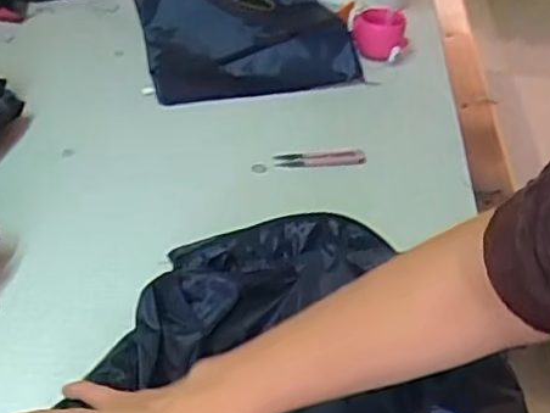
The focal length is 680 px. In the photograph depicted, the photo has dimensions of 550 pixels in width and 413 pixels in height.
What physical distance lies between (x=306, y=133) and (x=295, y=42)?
12.3 cm

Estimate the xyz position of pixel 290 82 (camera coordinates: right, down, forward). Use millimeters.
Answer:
(19, -164, 924)

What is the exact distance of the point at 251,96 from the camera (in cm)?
90.3

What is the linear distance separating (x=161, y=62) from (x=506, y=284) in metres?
0.694

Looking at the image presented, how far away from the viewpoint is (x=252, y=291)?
581 mm

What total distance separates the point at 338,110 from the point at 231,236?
0.392 m

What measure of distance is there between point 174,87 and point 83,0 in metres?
0.383

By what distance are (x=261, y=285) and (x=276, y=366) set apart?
16.1 cm

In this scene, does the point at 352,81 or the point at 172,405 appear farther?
the point at 352,81

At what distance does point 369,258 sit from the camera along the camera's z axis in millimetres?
600

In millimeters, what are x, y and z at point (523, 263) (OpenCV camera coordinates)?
(130, 31, 362)

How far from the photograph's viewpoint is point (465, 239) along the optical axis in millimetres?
417

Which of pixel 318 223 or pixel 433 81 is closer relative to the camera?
pixel 318 223

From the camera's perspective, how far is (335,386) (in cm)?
43.5

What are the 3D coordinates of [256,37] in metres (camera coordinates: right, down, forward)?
(-0.027, -0.233, 0.967)

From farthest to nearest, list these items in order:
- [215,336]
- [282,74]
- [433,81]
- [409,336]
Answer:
1. [433,81]
2. [282,74]
3. [215,336]
4. [409,336]

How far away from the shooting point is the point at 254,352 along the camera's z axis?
435mm

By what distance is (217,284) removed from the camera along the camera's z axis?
1.883 feet

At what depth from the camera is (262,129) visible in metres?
0.952

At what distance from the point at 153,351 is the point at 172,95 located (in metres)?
0.423

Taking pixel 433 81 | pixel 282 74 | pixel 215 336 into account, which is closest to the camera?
pixel 215 336

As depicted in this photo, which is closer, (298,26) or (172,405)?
(172,405)

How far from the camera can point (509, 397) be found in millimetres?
523
